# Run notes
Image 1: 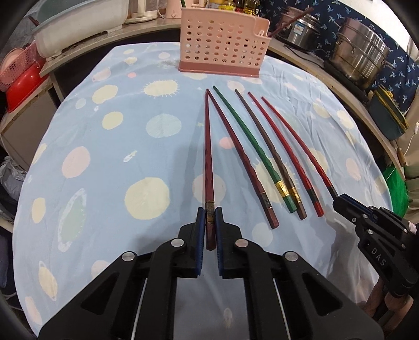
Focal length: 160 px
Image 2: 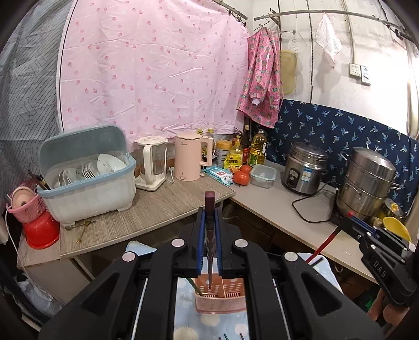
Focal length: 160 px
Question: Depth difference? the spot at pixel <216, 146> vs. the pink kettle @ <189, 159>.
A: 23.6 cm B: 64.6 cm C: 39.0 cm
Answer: A

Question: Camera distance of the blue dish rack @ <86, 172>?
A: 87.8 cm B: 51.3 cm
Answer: B

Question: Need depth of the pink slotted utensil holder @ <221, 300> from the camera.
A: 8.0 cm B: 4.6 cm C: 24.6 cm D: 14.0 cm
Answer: C

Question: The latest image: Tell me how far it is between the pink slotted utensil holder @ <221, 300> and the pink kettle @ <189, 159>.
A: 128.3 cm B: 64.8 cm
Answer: B

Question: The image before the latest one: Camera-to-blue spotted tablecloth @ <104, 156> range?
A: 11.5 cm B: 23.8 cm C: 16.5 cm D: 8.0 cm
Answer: C

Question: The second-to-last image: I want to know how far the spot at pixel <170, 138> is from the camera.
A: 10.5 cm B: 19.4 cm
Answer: B

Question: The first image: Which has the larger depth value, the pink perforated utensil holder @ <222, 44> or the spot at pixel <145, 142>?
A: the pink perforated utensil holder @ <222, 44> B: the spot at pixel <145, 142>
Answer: A

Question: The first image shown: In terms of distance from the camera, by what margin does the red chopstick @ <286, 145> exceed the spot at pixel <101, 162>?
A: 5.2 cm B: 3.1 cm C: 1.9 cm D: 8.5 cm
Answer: A

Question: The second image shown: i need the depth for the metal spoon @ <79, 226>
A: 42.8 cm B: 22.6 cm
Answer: A

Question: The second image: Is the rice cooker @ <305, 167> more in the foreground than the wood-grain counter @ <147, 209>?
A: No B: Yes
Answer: A

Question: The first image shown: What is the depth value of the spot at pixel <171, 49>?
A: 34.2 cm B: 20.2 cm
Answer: A

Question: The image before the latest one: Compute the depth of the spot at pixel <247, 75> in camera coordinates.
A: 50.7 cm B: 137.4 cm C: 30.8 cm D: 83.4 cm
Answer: C

